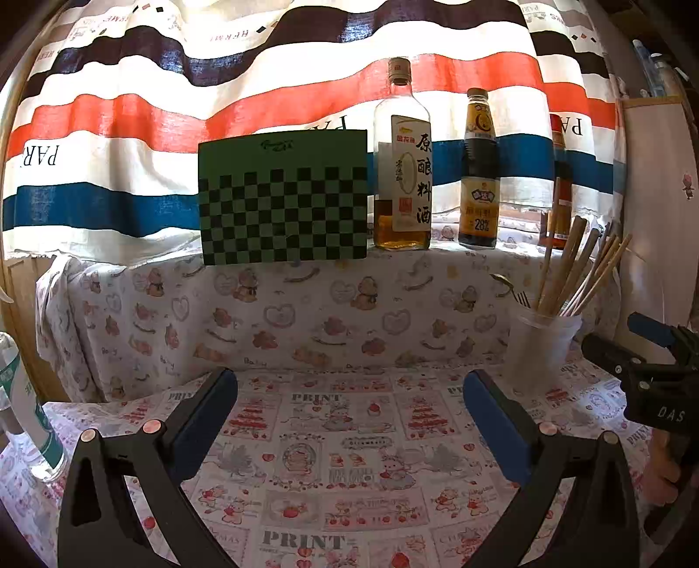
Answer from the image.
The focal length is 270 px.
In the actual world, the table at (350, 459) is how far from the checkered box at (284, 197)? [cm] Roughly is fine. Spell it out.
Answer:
Twenty-four centimetres
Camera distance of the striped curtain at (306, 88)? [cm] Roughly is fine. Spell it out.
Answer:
Twenty-nine centimetres
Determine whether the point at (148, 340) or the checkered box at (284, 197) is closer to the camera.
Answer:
The checkered box at (284, 197)
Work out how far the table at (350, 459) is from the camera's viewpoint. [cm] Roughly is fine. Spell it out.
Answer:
Nineteen centimetres
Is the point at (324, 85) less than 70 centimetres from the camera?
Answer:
Yes
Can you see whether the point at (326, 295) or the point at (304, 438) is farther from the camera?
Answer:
The point at (326, 295)
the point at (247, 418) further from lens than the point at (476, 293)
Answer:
No
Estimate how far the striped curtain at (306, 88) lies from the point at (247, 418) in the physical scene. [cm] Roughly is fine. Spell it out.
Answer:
Forty-two centimetres
